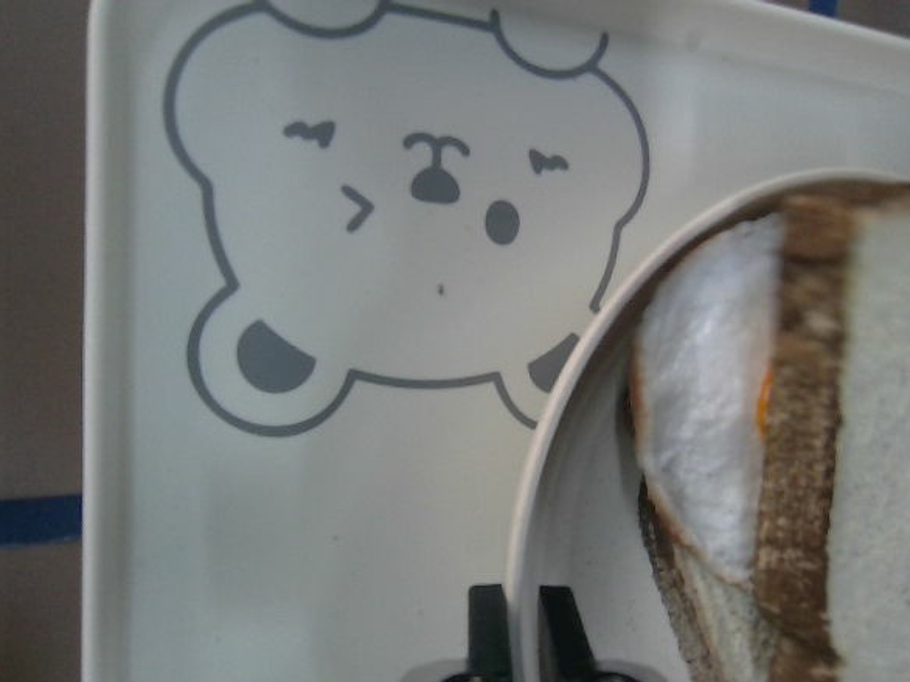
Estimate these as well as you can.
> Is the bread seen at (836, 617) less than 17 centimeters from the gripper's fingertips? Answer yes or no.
yes
